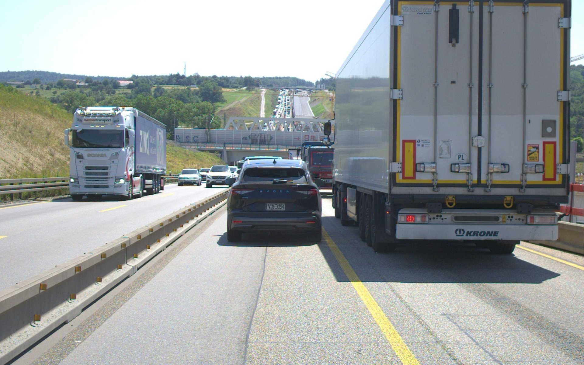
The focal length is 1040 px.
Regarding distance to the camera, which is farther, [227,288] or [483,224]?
[483,224]

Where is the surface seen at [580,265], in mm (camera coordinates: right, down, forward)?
(4416, 1314, 15837)

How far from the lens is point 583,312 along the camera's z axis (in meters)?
10.8

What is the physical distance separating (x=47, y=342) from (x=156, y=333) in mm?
997

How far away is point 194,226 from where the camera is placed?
2246 cm

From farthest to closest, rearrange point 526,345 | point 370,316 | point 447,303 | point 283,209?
point 283,209, point 447,303, point 370,316, point 526,345

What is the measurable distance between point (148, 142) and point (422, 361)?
4046cm

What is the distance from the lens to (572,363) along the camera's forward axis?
8.07 m

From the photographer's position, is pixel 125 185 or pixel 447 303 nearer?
pixel 447 303

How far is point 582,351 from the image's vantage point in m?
8.53

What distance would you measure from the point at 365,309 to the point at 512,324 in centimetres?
161

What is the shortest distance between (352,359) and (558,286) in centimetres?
589

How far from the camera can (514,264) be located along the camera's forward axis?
15.9 meters

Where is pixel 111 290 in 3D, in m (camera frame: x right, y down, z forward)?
(-1.99, 1.23, 11.57)

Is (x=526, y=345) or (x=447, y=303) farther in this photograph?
(x=447, y=303)

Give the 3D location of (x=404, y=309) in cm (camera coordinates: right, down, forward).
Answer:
(119, 135, 1083)

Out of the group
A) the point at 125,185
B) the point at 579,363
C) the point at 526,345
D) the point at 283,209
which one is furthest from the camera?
the point at 125,185

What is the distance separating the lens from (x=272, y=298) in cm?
1168

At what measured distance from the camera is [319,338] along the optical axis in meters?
9.00

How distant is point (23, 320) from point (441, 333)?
12.1 feet

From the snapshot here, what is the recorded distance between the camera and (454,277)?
46.1 feet

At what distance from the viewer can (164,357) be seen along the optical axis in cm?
809

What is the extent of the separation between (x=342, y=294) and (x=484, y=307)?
1.76 m
